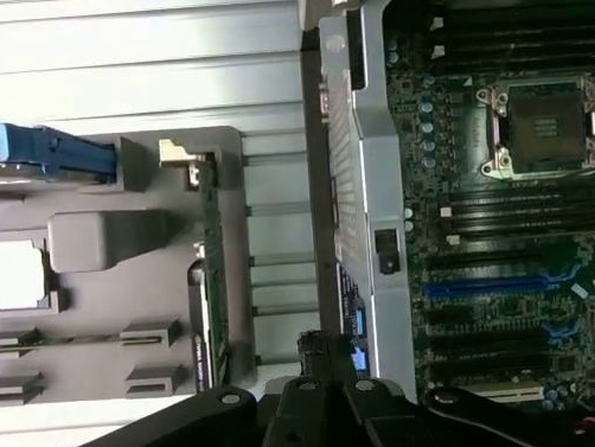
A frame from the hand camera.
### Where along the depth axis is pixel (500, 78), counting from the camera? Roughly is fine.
35 cm or so.

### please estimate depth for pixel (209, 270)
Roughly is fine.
30 cm, roughly.

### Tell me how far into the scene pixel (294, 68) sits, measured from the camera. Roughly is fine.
Pixel (294, 68) sits about 36 cm away.

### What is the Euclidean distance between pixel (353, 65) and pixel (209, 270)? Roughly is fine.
That's roughly 16 cm.

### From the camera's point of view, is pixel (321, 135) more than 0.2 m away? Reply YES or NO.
YES.

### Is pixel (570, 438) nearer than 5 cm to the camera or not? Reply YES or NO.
NO.

